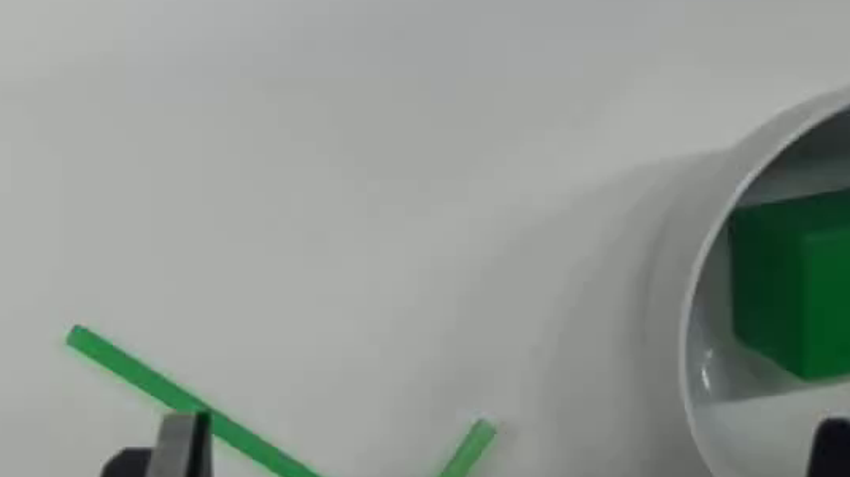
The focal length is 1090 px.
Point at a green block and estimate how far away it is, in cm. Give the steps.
Location: (836, 255)
Endpoints: (838, 191), (849, 375)
Size in the image = √((849 − 838)² + (375 − 191)²) = 184 px
Actual size ≈ 6.4 cm
Distance = focal length × actual size ÷ size in the image = 1090 × 6.4 ÷ 184 = 37.9 cm
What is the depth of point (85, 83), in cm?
37.2
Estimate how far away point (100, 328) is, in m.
0.393
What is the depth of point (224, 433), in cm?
40.4
